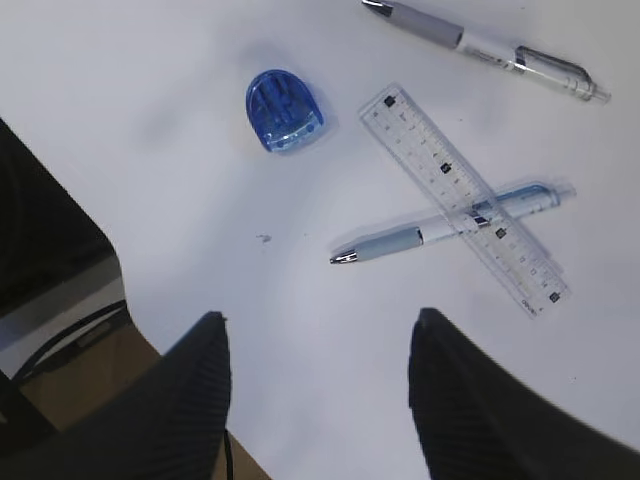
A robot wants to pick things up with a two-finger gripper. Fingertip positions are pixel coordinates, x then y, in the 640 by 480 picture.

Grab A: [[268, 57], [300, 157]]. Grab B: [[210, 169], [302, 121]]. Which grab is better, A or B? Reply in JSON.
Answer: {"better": "A", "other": "finger_hits_object"}

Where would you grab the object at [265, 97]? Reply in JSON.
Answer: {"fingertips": [[235, 135], [326, 82]]}

